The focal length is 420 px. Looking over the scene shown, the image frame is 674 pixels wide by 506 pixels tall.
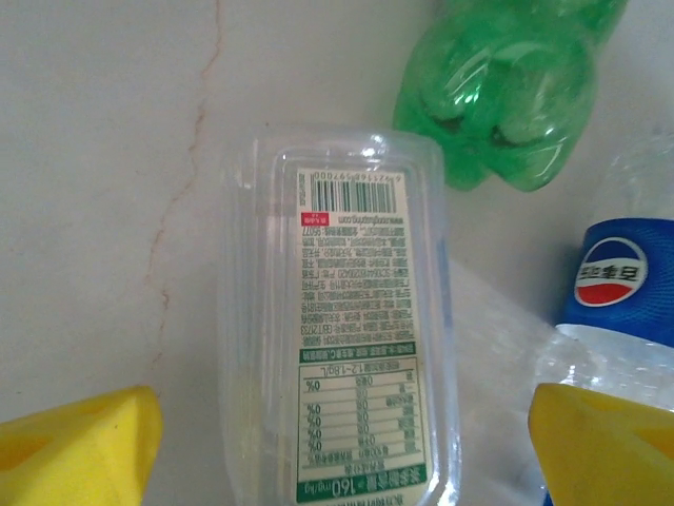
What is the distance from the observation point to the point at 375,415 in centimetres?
8.9

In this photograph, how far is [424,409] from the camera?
93mm

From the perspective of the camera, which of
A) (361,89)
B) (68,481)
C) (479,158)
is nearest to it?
(68,481)

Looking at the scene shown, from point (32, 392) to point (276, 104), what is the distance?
122mm

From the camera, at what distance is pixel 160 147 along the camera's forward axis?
140mm

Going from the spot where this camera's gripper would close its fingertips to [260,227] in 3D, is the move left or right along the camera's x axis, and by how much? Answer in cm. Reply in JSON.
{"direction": "left", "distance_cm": 1.8}

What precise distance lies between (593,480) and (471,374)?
0.297ft

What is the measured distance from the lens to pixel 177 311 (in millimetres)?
136

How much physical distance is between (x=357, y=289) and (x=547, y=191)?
131 mm

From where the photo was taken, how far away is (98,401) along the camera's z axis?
0.274ft

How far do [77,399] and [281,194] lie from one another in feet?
0.312

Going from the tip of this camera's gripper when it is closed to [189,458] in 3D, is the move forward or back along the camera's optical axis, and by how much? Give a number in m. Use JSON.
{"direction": "forward", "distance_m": 0.038}

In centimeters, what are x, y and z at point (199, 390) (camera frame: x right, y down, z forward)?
(-4.5, 4.5, 13.5)

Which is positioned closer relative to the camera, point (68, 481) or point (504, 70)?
point (68, 481)

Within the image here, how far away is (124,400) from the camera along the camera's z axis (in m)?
0.083

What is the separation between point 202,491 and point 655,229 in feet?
0.552

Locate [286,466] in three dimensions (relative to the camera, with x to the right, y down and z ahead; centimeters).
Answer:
(-1.0, 4.4, 8.5)

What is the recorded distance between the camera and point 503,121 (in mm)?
122

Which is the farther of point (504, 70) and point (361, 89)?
point (361, 89)

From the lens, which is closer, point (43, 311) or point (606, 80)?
point (43, 311)

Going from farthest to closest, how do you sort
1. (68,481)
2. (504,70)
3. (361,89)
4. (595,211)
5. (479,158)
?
(595,211), (361,89), (479,158), (504,70), (68,481)

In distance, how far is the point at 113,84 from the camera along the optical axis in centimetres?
13.8

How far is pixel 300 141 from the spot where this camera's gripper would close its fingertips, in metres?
0.061

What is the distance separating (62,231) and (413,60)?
0.126 meters

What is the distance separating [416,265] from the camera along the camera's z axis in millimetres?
96

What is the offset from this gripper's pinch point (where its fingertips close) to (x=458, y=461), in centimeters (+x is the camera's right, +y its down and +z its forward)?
(4.4, 4.3, 6.0)

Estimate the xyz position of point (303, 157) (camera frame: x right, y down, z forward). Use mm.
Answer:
(-8, -21, 93)
